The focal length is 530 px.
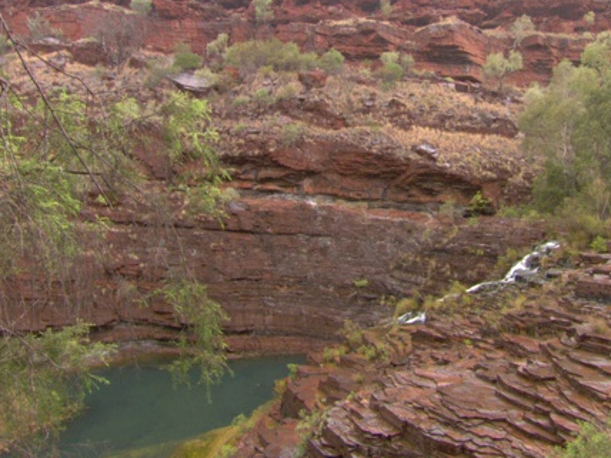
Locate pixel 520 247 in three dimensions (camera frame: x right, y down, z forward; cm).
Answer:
(574, 50, 1442)

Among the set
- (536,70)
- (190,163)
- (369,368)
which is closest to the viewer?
(190,163)

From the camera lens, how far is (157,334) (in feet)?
51.2

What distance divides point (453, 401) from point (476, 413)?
36 cm

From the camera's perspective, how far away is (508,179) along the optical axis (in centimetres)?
1897

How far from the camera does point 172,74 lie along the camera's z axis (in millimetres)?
24474

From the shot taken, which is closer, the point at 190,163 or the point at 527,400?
the point at 190,163

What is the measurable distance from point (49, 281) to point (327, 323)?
14.1 metres

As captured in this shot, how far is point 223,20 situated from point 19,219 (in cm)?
3533

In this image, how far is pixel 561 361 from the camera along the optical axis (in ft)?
21.1

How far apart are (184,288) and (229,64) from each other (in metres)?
25.2

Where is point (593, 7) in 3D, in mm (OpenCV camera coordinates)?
(19064, -14686, 35875)

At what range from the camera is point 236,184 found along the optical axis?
1865 centimetres

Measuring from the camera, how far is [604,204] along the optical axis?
12.8m

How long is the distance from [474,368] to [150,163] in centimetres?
509

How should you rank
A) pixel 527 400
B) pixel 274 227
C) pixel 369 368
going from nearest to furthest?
pixel 527 400 < pixel 369 368 < pixel 274 227

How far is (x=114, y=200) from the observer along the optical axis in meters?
3.75

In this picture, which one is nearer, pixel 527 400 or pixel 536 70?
pixel 527 400

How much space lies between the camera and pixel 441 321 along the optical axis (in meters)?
10.4

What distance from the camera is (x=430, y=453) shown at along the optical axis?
5424 millimetres

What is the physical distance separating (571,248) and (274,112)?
41.7ft

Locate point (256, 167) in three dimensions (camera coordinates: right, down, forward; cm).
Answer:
(-176, -218, 1892)

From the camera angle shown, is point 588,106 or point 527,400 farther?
point 588,106
